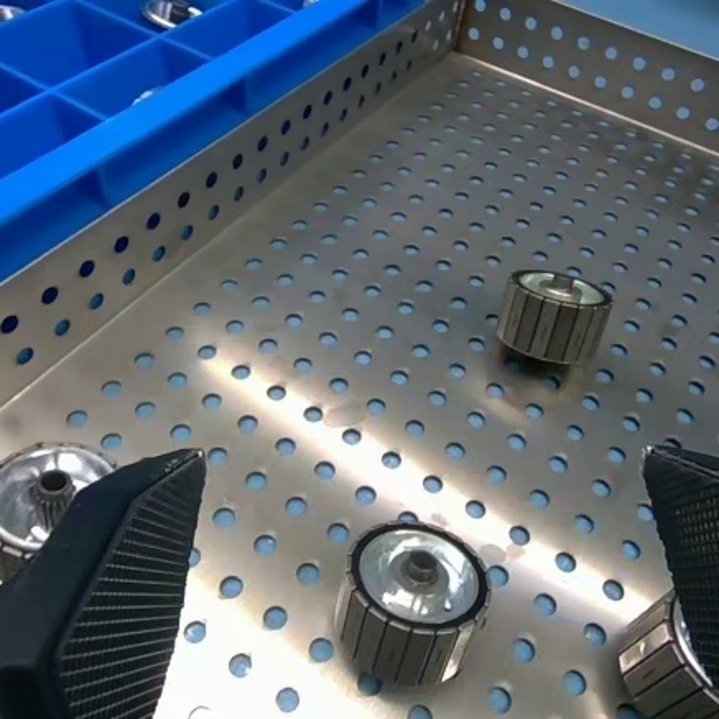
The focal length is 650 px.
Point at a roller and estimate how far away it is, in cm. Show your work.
Pixel: (556, 318)
Endpoints: (505, 306), (602, 330)
Size in pixels = √((602 - 505)² + (330 - 306)²) = 100 px
Real size ≈ 3.7 cm
Distance = focal length × real size / size in pixels = 650 × 3.7 / 100 = 24.1 cm
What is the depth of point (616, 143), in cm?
37.3
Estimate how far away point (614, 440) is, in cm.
24.2
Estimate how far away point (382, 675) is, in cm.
16.6
